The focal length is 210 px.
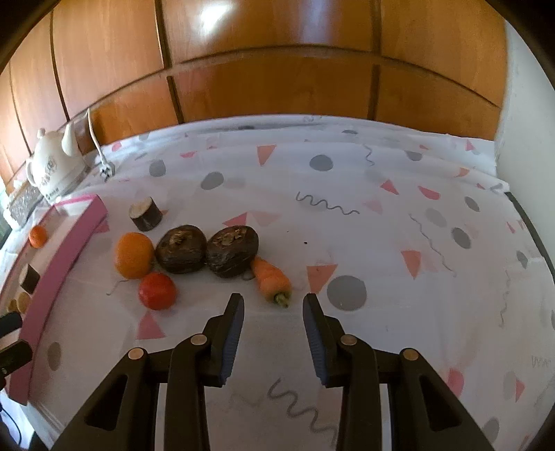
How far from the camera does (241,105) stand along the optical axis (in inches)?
13.58

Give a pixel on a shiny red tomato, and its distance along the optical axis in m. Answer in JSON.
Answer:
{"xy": [158, 290], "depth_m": 0.133}

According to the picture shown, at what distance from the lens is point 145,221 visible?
0.196 meters

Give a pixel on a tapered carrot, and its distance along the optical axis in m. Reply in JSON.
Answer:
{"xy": [270, 278], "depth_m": 0.140}

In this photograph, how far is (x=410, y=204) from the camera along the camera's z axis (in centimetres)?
20.4

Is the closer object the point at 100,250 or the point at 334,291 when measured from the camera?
the point at 334,291

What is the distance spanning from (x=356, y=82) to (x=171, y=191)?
0.364 meters

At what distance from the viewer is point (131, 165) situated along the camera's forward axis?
0.325m

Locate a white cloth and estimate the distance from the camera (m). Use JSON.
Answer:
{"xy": [364, 180], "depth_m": 0.231}

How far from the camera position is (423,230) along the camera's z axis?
7.04 inches

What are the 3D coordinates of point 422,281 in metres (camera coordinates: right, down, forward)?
(0.123, 0.034, 0.142)

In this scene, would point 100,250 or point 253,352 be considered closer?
point 253,352

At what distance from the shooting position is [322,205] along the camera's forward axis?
0.209m

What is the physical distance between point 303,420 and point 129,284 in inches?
6.77

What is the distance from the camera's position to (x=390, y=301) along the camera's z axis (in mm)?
136

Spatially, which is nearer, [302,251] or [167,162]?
[302,251]

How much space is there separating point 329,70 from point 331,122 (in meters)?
0.104

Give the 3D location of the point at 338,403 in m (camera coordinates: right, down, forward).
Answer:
(0.039, 0.095, 0.094)

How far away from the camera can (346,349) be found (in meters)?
0.073

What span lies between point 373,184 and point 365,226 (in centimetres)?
7.3
